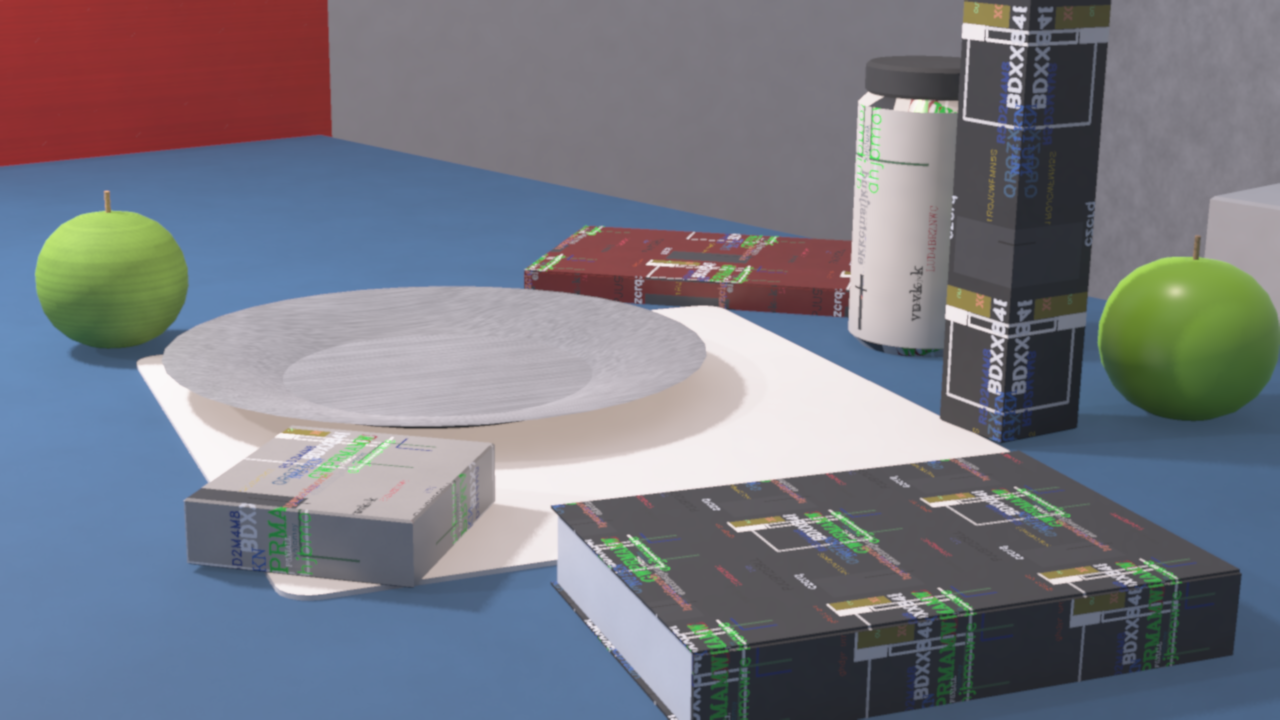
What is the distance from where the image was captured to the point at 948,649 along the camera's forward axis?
0.503 m

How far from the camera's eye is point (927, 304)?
859 mm

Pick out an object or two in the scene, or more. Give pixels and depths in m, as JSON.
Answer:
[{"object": "plate", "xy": [434, 356], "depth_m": 0.840}, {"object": "jar", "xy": [904, 204], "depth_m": 0.850}]

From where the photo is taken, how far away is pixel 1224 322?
0.738m

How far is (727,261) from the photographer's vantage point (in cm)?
101.0

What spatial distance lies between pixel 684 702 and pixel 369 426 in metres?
0.294

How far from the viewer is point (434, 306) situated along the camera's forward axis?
0.903 metres

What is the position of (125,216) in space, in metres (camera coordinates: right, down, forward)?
(-0.243, -0.068, 0.848)

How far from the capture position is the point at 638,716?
49.8cm

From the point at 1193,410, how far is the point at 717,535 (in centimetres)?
28.8

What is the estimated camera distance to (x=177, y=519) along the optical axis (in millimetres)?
644

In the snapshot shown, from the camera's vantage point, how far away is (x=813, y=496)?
0.594 meters

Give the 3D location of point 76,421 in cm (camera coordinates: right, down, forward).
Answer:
(-23.6, 2.6, 75.5)

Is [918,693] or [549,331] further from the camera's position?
[549,331]

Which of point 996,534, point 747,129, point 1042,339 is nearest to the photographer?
point 996,534

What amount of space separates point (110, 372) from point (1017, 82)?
42.7 cm

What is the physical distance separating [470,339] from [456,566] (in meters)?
0.285

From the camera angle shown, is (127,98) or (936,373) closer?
(936,373)
